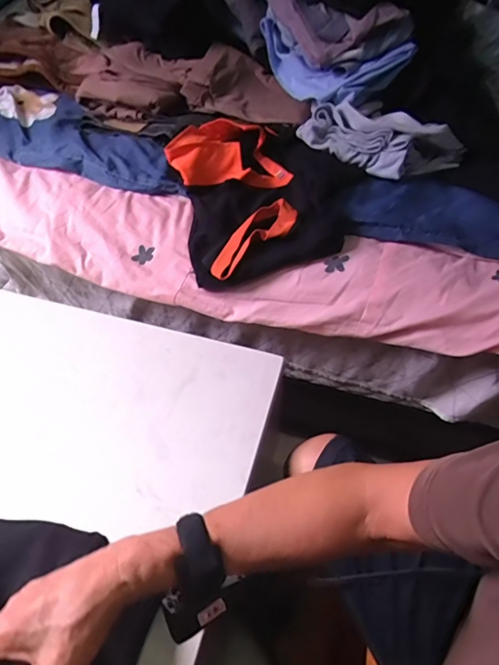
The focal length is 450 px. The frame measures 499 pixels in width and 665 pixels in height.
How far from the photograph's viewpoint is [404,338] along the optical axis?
590mm

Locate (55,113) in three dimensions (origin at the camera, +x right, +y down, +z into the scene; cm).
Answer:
(-37.2, -42.1, 87.1)

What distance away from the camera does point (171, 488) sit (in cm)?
55.5

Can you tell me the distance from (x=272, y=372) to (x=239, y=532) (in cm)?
31.3

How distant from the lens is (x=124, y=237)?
0.683m

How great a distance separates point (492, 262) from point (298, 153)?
336mm

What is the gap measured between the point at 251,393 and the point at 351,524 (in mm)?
302

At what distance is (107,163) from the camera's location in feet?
2.413

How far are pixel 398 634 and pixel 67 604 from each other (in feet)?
1.245

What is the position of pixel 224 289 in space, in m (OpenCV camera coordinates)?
(-0.034, -0.059, 0.630)

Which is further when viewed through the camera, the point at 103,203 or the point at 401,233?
the point at 103,203

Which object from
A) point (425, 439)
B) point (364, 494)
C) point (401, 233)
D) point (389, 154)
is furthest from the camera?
point (425, 439)

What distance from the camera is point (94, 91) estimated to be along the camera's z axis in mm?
808

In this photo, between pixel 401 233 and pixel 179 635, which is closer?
pixel 179 635

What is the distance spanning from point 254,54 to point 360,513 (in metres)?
0.824

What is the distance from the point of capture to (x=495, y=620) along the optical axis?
0.297 meters

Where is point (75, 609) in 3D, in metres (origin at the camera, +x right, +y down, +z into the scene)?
(-0.121, 0.193, 0.315)

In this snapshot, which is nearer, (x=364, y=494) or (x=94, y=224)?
(x=364, y=494)

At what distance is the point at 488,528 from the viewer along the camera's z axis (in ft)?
0.894

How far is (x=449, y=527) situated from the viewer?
28.9 centimetres

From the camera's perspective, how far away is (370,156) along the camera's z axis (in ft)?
2.330

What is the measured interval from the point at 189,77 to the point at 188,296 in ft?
1.545

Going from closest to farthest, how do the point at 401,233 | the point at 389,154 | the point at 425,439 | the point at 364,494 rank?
the point at 364,494 → the point at 401,233 → the point at 389,154 → the point at 425,439
